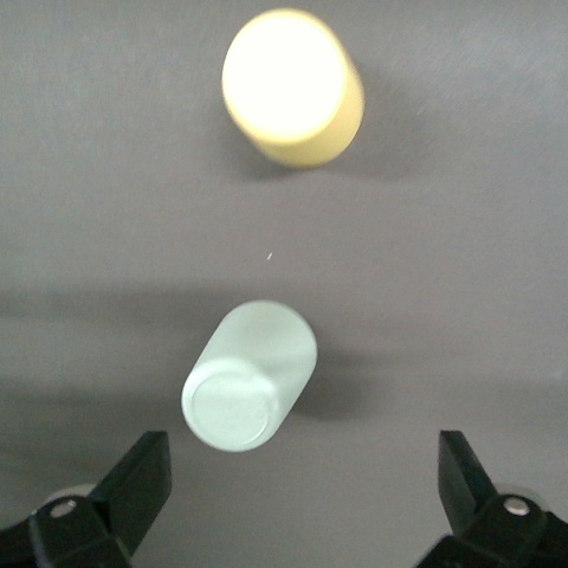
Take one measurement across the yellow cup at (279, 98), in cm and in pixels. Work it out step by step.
Actual size ~ 6.2 cm
Edges: (241, 131), (342, 47)
Size in pixels = sqrt((342 - 241)**2 + (131 - 47)**2) = 131 px
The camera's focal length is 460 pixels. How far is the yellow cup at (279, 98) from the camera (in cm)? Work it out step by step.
Depth = focal length * actual size / size in pixels = 460 * 6.2 / 131 = 21.8 cm
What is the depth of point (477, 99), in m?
0.29
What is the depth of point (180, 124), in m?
0.30
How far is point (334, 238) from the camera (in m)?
0.31
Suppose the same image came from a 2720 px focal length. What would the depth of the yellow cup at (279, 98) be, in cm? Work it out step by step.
Depth = focal length * actual size / size in pixels = 2720 * 6.2 / 131 = 128.7 cm
